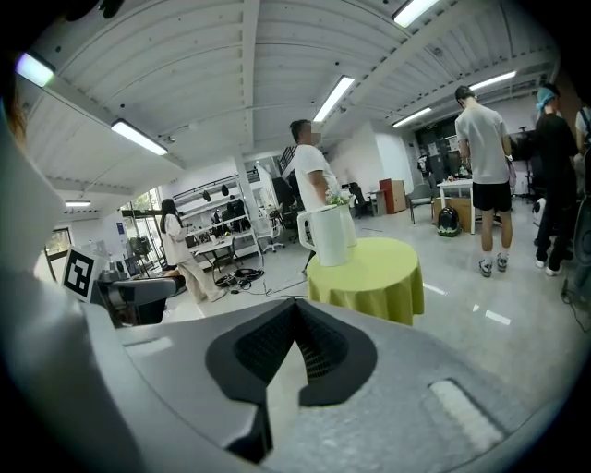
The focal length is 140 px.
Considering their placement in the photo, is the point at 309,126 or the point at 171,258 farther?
the point at 171,258

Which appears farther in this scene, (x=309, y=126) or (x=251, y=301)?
(x=251, y=301)

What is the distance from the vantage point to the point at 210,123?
1939mm

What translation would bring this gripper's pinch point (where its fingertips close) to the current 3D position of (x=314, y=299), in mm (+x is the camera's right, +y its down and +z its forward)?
(89, 252, 493)

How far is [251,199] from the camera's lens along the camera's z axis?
341.0 cm

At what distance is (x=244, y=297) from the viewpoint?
5.458 feet

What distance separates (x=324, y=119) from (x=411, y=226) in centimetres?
318.7

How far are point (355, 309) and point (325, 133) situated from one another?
4.267 metres

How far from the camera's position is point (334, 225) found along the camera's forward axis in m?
0.555

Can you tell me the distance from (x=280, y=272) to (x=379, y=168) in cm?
381.3

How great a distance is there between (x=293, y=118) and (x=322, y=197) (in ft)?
9.184

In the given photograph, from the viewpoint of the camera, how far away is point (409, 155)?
140.14 inches

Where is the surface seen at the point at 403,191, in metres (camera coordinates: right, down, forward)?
(3.086, -1.201, 3.385)

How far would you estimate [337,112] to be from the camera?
255.3cm

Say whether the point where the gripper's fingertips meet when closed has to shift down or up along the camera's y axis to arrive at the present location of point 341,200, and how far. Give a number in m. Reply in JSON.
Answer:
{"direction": "up", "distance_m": 0.214}

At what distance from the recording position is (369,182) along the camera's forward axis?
389.4 cm

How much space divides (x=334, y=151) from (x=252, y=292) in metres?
5.312

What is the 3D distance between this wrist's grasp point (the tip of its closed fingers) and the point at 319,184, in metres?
0.994

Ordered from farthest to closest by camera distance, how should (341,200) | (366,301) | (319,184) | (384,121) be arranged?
(384,121), (319,184), (341,200), (366,301)

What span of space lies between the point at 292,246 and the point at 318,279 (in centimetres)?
271.9

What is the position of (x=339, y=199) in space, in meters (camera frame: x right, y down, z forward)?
(0.203, -0.162, 0.636)

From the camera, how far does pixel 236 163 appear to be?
317.4 centimetres

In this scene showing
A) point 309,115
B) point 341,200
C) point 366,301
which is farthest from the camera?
point 309,115

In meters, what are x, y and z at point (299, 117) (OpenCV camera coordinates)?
(0.070, -2.589, 2.610)

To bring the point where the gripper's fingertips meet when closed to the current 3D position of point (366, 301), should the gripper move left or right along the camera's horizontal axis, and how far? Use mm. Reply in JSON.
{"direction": "right", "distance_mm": 226}

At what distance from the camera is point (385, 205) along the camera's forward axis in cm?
352.6
